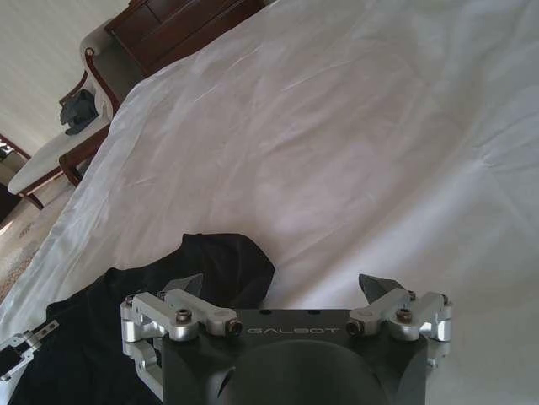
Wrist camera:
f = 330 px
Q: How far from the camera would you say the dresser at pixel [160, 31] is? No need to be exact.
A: 2.6 meters
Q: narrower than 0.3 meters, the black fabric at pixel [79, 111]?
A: no
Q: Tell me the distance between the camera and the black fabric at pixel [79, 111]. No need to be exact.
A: 3.0 meters
